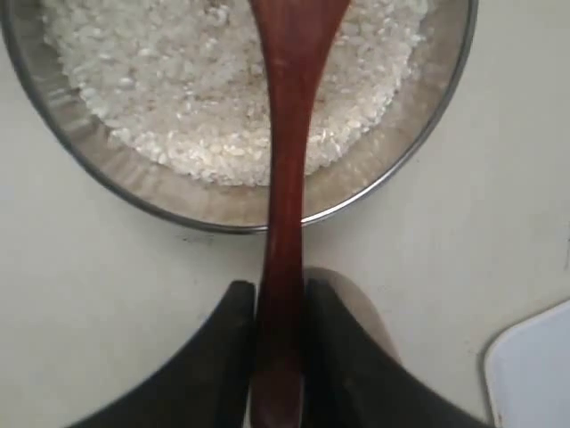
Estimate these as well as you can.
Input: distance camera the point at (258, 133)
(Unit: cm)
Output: 17.1cm.
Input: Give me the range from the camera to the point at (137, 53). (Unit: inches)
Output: 5.8in.
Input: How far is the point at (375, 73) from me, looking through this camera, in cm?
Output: 16.7cm.
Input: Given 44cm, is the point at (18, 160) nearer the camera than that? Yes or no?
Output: Yes.
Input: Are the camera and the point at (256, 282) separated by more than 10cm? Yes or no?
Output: Yes.
